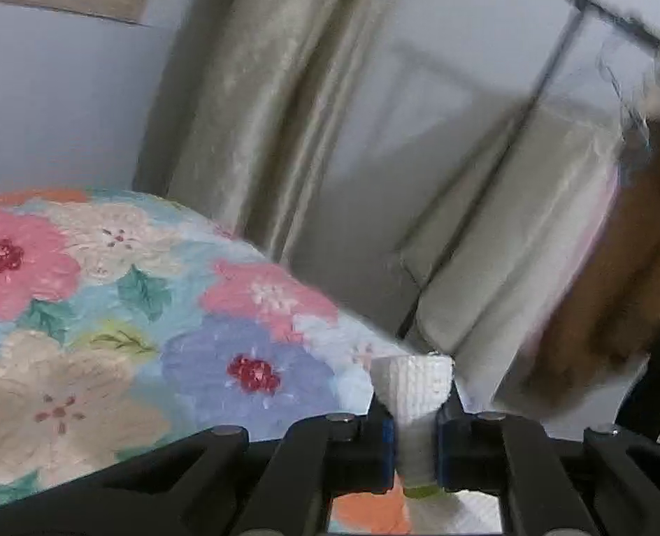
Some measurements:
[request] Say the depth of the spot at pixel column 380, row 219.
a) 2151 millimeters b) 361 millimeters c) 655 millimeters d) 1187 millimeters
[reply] d
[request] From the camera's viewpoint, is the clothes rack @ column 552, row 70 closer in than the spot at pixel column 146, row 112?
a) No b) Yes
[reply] b
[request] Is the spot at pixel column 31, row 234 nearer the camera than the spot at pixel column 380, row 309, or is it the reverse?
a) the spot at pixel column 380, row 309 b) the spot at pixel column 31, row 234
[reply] b
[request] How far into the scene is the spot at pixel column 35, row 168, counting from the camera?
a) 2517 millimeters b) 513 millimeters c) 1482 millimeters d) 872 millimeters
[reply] d
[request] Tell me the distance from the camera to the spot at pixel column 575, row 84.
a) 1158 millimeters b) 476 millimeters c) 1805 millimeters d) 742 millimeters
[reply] d
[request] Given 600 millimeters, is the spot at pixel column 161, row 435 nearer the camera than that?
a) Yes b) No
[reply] a
